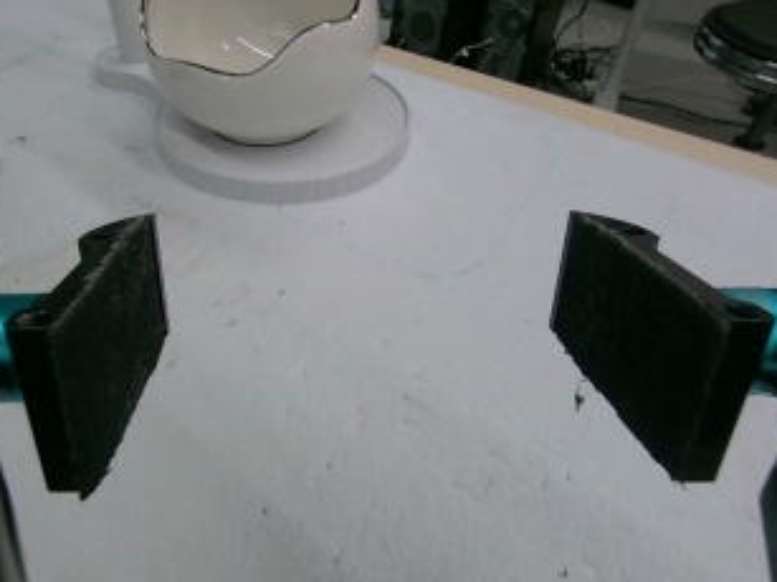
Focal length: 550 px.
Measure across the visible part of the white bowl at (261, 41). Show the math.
Actual size ~ 12.1 cm
Edge pixels: (148, 59), (373, 59)
Size in the image = 373 - 148 = 225 px
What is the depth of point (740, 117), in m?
1.800
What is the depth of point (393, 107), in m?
0.369
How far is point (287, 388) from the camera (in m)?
0.225
